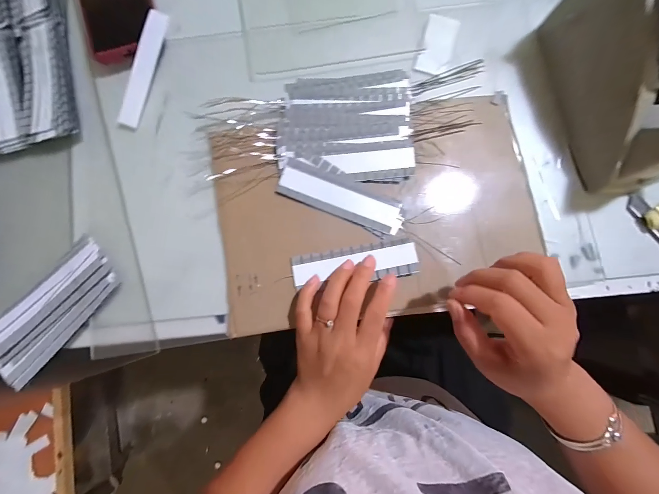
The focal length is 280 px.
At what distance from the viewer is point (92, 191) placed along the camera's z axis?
0.986 feet

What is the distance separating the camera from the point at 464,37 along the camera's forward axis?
332 millimetres

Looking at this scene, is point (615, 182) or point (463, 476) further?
point (615, 182)

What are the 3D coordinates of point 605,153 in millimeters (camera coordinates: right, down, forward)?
(280, -94, 282)

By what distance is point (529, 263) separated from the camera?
200 mm

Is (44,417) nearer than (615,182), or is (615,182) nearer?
(615,182)

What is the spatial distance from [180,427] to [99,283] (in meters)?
0.96

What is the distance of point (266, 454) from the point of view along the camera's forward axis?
0.26m

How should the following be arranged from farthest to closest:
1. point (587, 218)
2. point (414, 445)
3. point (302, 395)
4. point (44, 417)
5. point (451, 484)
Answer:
point (44, 417)
point (587, 218)
point (302, 395)
point (414, 445)
point (451, 484)

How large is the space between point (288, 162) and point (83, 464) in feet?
3.94

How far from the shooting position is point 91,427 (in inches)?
35.66

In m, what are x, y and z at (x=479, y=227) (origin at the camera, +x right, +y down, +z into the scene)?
(0.159, -0.020, 0.295)

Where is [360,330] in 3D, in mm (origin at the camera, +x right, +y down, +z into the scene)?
(28, 76, 253)

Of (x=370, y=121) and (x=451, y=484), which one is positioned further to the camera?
(x=370, y=121)

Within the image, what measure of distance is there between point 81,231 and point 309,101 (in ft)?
0.91

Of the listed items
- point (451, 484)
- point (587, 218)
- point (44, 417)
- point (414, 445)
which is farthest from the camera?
point (44, 417)

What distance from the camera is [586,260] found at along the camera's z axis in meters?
0.30

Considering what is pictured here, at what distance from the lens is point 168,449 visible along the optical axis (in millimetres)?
942

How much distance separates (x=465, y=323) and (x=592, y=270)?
19.5 cm

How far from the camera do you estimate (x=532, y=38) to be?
326mm

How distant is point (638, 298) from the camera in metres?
0.66

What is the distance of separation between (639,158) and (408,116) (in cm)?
21.8

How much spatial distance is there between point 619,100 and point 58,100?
566 millimetres
